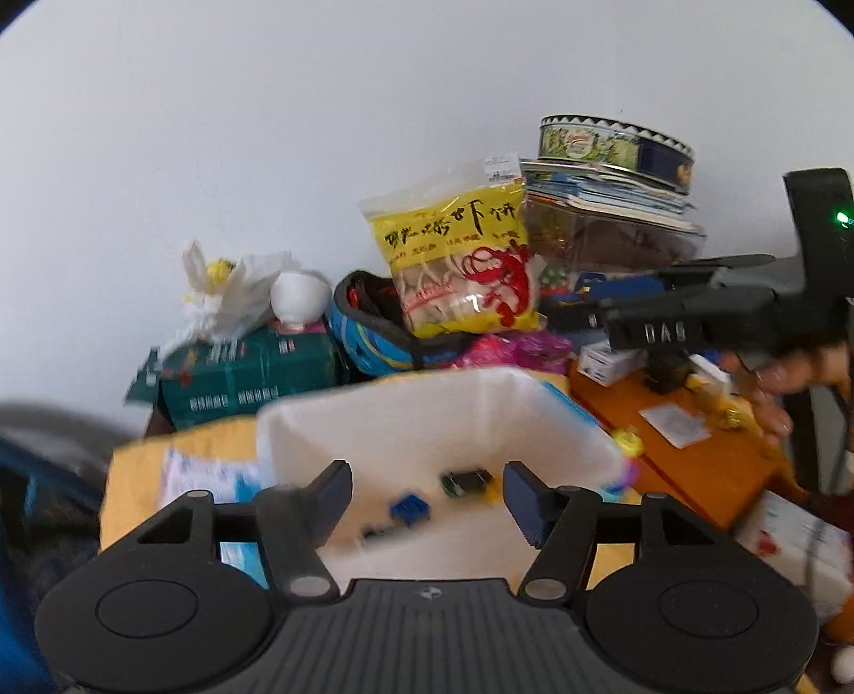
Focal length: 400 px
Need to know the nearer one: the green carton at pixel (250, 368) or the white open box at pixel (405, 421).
the white open box
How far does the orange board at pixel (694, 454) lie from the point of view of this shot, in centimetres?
34.2 cm
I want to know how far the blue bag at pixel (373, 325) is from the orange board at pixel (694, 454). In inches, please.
16.4 in
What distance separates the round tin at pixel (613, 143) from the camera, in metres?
0.394 m
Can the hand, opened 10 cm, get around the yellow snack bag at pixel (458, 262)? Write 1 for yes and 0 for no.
0
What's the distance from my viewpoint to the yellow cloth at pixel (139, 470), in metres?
0.342 m
